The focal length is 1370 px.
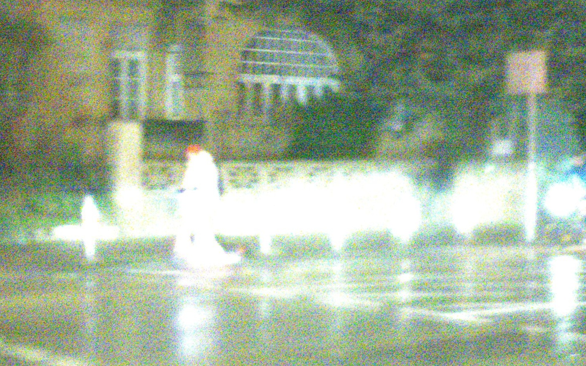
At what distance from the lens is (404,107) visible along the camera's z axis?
1243 inches

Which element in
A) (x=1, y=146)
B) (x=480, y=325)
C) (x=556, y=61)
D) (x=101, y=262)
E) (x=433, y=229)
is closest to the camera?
(x=480, y=325)

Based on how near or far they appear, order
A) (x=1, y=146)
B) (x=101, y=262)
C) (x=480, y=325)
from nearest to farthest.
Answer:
(x=480, y=325), (x=101, y=262), (x=1, y=146)

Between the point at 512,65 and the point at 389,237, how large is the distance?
6.11m

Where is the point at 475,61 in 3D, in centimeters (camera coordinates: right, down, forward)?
(376, -250, 2829)

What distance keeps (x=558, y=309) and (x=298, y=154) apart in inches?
667

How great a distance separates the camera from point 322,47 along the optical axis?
31407 mm

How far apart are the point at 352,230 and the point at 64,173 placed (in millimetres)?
6059

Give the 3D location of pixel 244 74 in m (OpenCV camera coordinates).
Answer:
(-1.06, -2.33, 29.75)

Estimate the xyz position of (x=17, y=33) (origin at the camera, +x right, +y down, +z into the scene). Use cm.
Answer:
(-518, -279, 2588)

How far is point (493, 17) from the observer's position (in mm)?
28215

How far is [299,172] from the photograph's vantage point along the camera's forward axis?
25.6 m

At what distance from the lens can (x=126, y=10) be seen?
99.0 ft

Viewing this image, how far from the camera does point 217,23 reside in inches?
1159

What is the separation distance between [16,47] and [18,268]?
7.32 m

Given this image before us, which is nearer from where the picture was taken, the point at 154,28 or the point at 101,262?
the point at 101,262

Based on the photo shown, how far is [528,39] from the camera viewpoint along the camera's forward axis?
1113 inches

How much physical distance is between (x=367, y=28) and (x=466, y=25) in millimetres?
3492

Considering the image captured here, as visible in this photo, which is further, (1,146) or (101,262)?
(1,146)

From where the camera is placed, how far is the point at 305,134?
29.9m

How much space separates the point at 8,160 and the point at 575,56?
11.4 metres

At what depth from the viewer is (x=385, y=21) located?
2818 cm

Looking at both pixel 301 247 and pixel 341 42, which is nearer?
pixel 301 247
